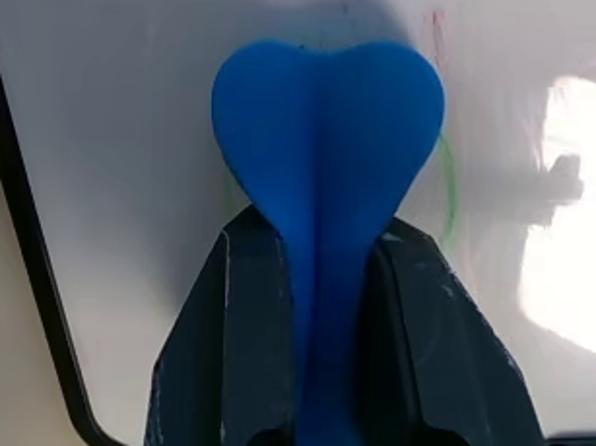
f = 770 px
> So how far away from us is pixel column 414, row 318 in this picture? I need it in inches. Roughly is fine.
4
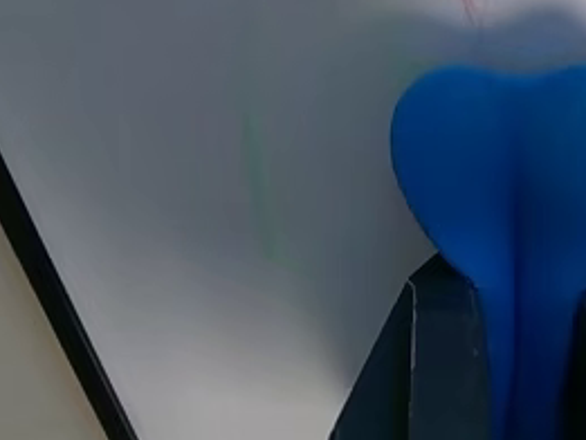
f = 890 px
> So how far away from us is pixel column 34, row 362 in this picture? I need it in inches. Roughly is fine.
6
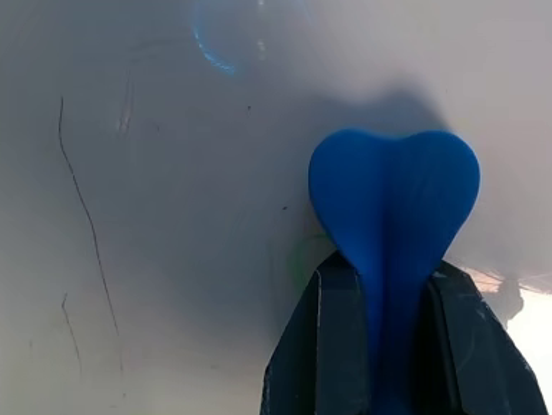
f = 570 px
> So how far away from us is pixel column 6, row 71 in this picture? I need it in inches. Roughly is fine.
5
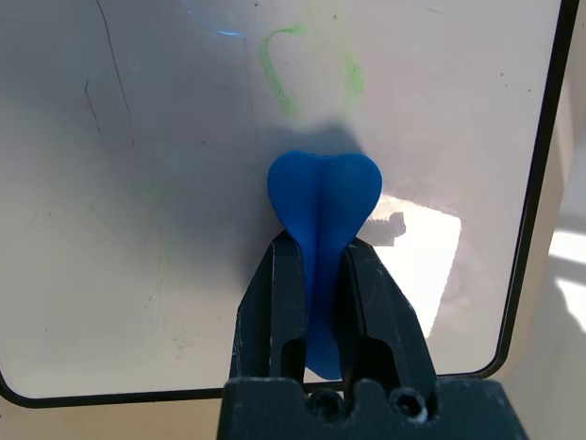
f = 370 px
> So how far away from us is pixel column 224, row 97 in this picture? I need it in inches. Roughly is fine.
4
